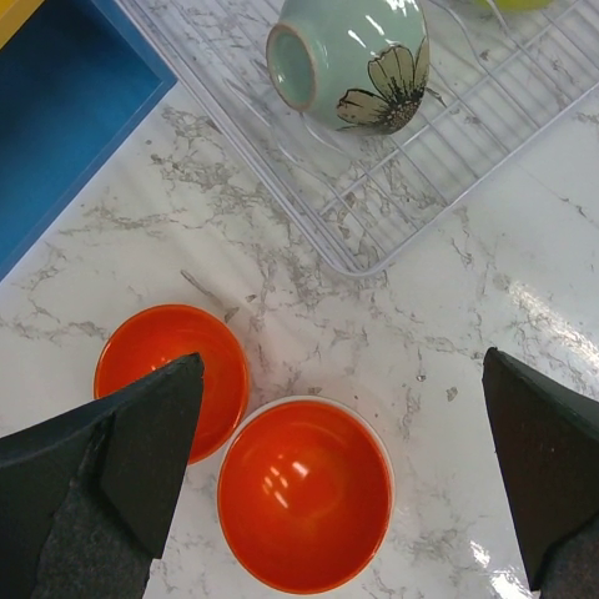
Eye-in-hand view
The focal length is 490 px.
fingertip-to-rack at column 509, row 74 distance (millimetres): 343
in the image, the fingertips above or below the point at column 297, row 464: above
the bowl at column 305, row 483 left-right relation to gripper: left
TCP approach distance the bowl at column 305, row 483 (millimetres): 35
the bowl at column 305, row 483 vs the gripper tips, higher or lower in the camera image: lower
